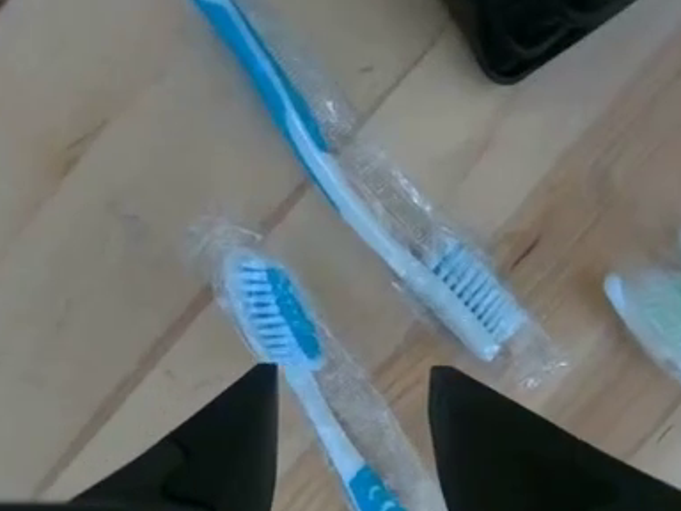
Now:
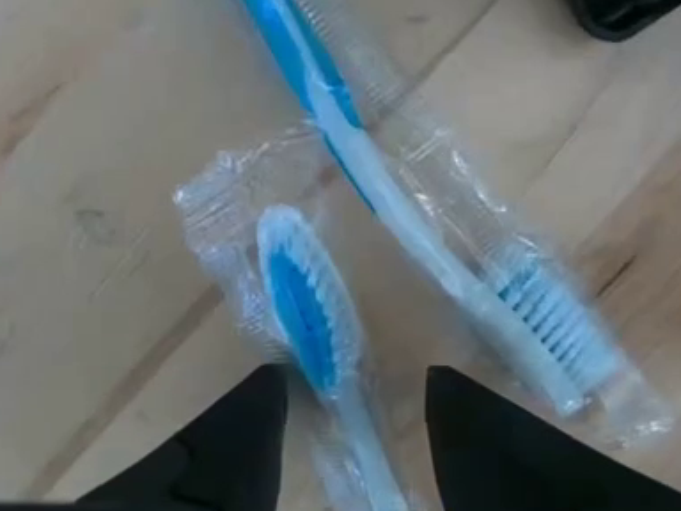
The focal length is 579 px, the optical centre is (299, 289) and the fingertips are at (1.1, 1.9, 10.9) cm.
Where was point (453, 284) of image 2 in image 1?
[395, 262]
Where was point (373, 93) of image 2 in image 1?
[335, 126]
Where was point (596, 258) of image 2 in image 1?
[503, 242]
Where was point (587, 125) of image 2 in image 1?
[491, 146]
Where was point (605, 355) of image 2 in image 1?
[514, 314]
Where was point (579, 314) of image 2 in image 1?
[492, 284]
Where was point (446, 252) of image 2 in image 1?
[391, 239]
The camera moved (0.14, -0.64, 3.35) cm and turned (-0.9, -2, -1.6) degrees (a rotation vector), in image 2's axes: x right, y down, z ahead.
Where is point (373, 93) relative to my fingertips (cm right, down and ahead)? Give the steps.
Match in image 1: (335, 126)
Lens distortion: small
Without the rotation = (335, 126) rotated by (0.9, 2, 1.6) degrees = (360, 117)
Parallax in y = 117 - 93 = 24 px
Pixels from centre = 117 - 289 = -172 px
Depth = (focal length * move down - pixels from centre * move ahead) / parallax = (579 * (-0.64) - (-172) * 3.35) / 24 = (-370.56 - (-576.2)) / 24 = 205.64 / 24 = 8.6 cm
Right of the camera = (x - centre x) * depth / focal length = (373 - 299) * 8.6 / 579 = 1.1 cm
Down from the camera = (y - centre y) * depth / focal length = (93 - 289) * 8.6 / 579 = -2.9 cm
Offset = (right, down, depth) - fingertips = (1.1, -2.9, 8.6) - (1.1, 1.9, 10.9) = (0.0, -4.8, -2.3) cm
Is that point where the fingertips would close? no
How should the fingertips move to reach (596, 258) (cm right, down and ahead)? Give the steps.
Match in image 1: (503, 242)
Lens distortion: small
Without the rotation = (503, 242) rotated by (0.9, 2, 1.6) degrees = (528, 238)
Parallax in x = 528 - 596 = -68 px
Pixels from centre = 528 - 299 = 229 px
Depth = (focal length * move right - pixels from centre * move ahead) / parallax = (579 * 0.14 - 229 * 3.35) / (-68) = (81.06 - 767.15) / (-68) = -686.09 / (-68) = 10.1 cm
Right of the camera = (x - centre x) * depth / focal length = (596 - 299) * 10.1 / 579 = 5.2 cm
Down from the camera = (y - centre y) * depth / focal length = (258 - 289) * 10.1 / 579 = -0.5 cm
Offset = (right, down, depth) - fingertips = (5.2, -0.5, 10.1) - (1.1, 1.9, 10.9) = (4.1, -2.4, -0.8) cm
Is that point where the fingertips would close? no
